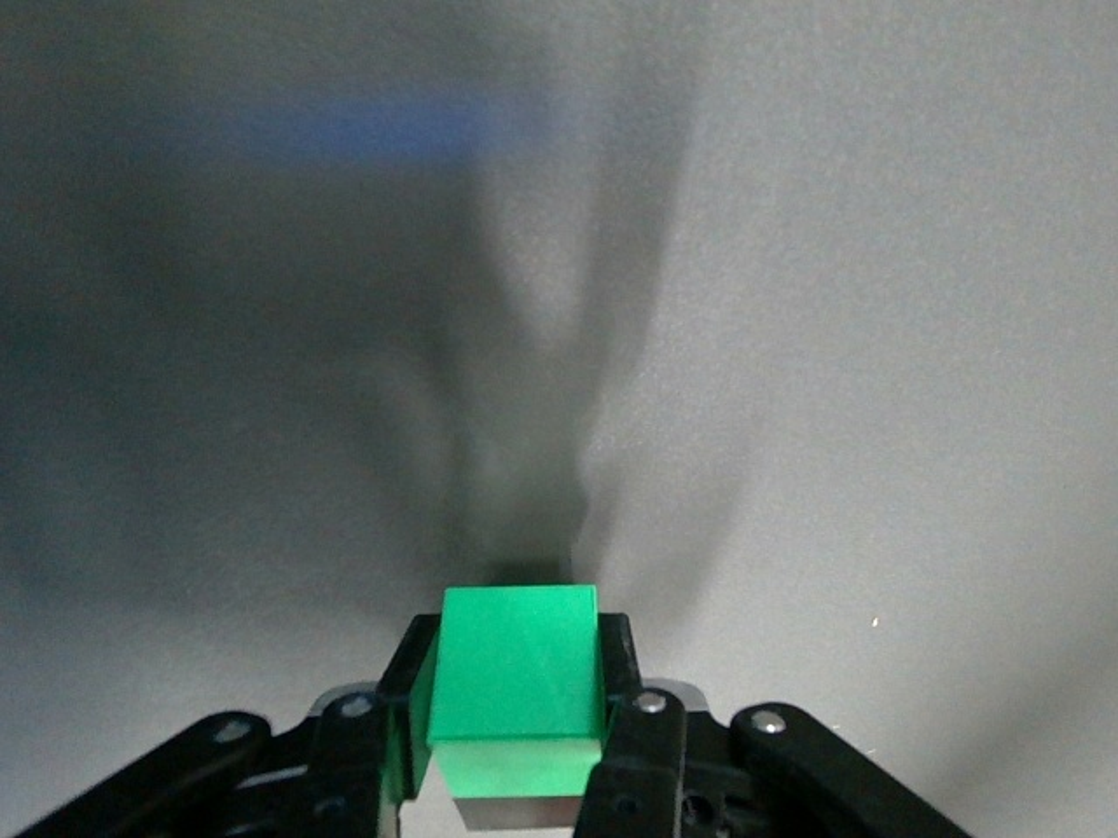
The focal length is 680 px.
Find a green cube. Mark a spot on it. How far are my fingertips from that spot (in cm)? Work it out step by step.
Where the fingertips would meet: pixel (521, 682), depth: about 16.4 cm
Green cube: pixel (517, 707), depth: about 13.2 cm
Ahead = object depth - fingertip depth = 13.2 - 16.4 = -3.2 cm
Right of the fingertips: about 0.1 cm
Down from the fingertips: about -0.7 cm
Distance = sqrt(ahead^2 + right^2 + down^2) = sqrt((-3.2)^2 + 0.1^2 + (-0.7)^2) = 3.3 cm
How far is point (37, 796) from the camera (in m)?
0.209
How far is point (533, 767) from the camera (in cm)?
13.6
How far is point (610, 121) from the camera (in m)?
0.109
